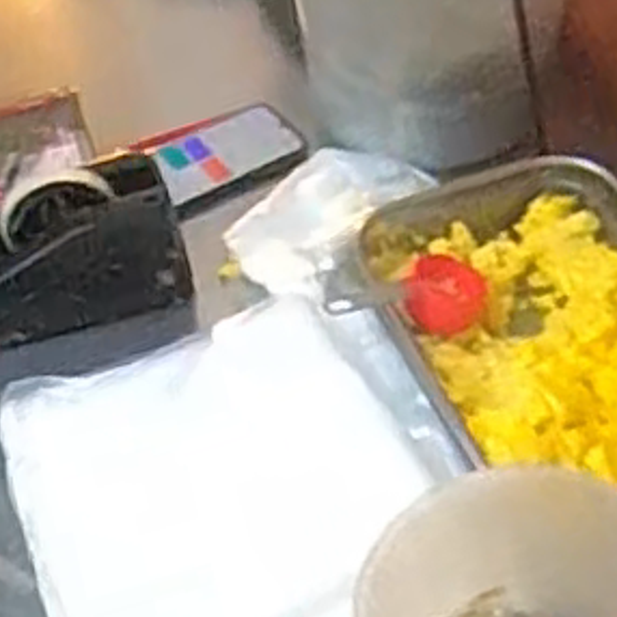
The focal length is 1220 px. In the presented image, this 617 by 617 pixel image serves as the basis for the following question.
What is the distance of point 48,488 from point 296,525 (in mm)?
166

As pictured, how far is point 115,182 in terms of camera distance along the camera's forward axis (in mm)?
849

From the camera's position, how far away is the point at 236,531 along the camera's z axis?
0.77 metres

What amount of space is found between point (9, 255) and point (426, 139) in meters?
0.34

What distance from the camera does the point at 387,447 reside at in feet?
2.61

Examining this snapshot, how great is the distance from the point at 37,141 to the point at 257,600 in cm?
45.0

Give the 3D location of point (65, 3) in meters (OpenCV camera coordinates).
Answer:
(-0.292, -0.367, 1.450)

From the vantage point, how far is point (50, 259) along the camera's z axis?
0.86 metres

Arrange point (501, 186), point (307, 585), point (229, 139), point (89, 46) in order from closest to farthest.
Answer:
point (307, 585), point (501, 186), point (229, 139), point (89, 46)

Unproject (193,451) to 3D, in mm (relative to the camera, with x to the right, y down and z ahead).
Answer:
(-75, 93, 797)

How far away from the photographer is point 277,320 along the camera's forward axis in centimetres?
82.1

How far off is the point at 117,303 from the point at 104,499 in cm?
15.8

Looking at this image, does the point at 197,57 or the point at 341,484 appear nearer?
the point at 341,484

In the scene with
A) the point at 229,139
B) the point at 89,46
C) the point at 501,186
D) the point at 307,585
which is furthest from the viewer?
the point at 89,46

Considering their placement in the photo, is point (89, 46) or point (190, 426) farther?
point (89, 46)

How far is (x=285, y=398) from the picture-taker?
2.633ft

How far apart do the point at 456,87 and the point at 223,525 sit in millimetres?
371

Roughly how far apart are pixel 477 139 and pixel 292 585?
1.343 ft

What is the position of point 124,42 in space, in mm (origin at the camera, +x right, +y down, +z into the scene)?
(-231, -334, 1517)

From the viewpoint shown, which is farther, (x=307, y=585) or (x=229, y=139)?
(x=229, y=139)

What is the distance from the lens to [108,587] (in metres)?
0.76

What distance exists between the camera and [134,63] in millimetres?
1549

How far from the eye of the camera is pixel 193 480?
788 mm
